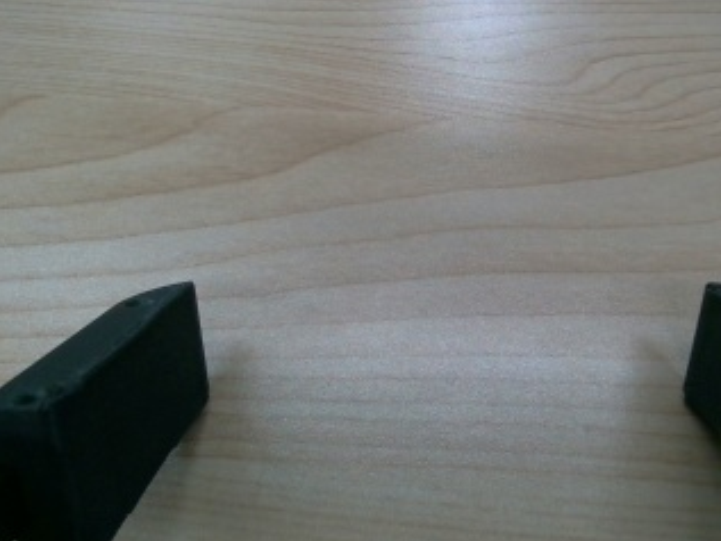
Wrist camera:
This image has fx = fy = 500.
Prompt: Which is further off, the spot at pixel [110, 419] or the spot at pixel [385, 39]?
a: the spot at pixel [385, 39]
b: the spot at pixel [110, 419]
Response: a

Prompt: How much is the distance from the spot at pixel [385, 39] to the spot at pixel [494, 69]?
a: 1.9 centimeters
b: 3.3 centimeters
Response: b

Prompt: Now find how far the spot at pixel [23, 333] is from the spot at pixel [267, 273].
a: 2.6 centimeters
b: 5.1 centimeters
c: 1.3 centimeters
d: 10.0 centimeters
Response: b

Prompt: Estimate how far from the lens the spot at pixel [494, 69] is.
a: 13.4 centimeters
b: 63.7 centimeters
c: 6.1 centimeters
d: 29.2 centimeters
Response: a

Prompt: Looking at this photo, what's the depth of the spot at pixel [267, 273]?
a: 41.4 centimeters
b: 11.1 centimeters
c: 17.2 centimeters
d: 26.7 centimeters
Response: b

